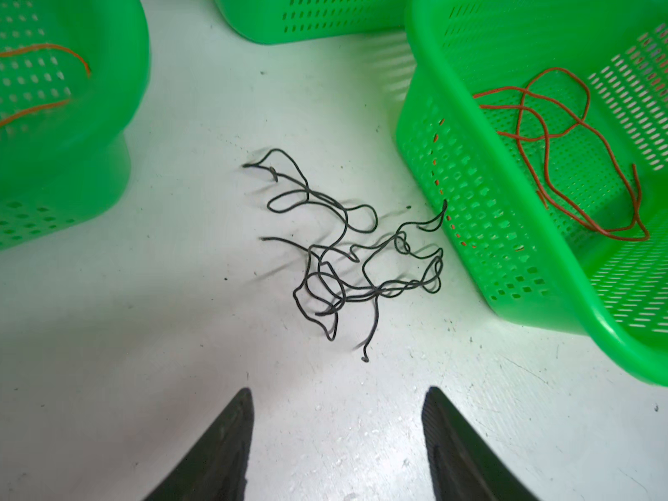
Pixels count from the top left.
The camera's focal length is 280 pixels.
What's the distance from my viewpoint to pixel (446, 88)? It's 14.4 centimetres away.
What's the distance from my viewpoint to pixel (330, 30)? It's 24.8 centimetres away.
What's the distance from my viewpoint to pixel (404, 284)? It's 21.4 centimetres away.
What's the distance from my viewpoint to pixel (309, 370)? It's 18.0 centimetres away.
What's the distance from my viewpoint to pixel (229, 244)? It's 18.8 centimetres away.
